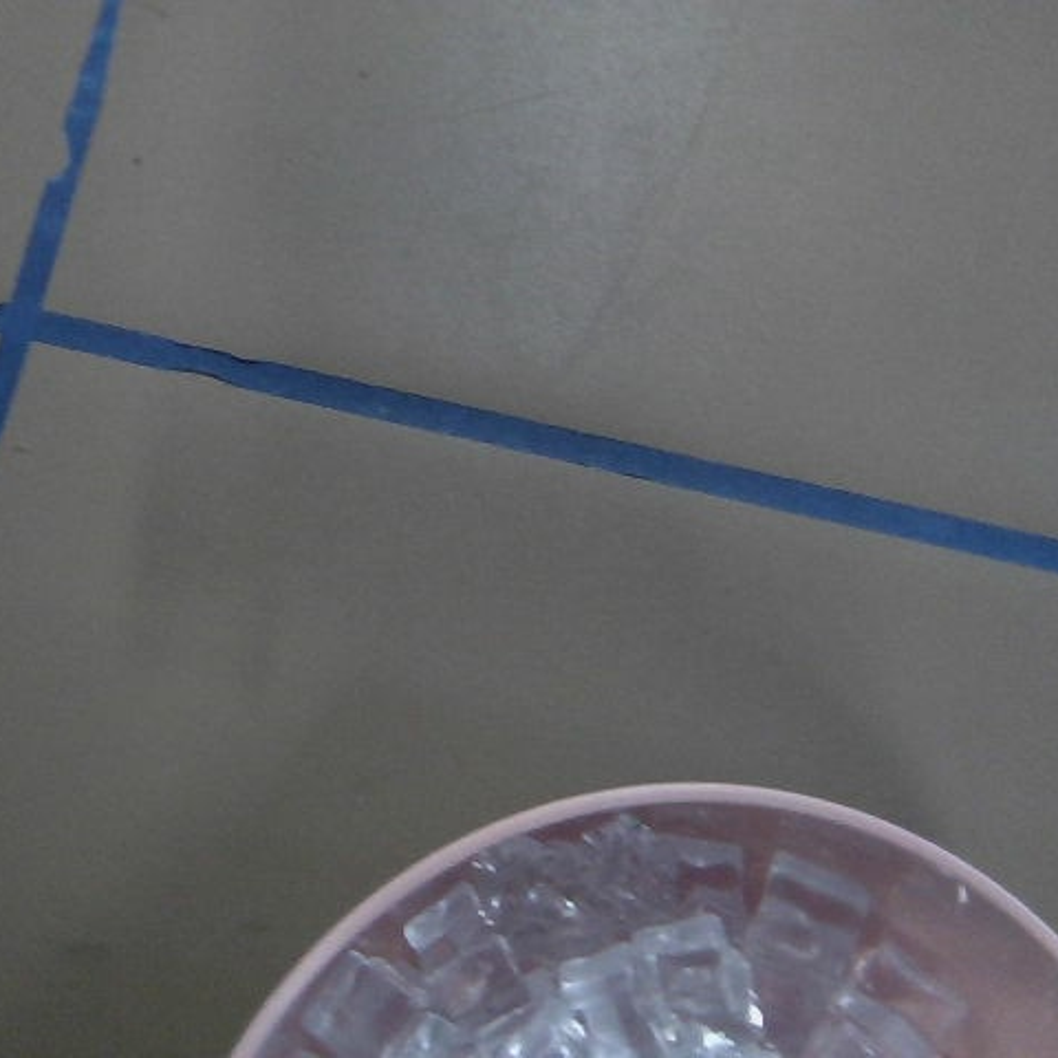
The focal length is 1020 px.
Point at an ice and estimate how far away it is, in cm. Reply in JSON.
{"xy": [448, 926], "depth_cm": 24.5}
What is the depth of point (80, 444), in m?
0.304
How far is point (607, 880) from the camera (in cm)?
24.4
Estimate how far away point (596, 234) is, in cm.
31.4
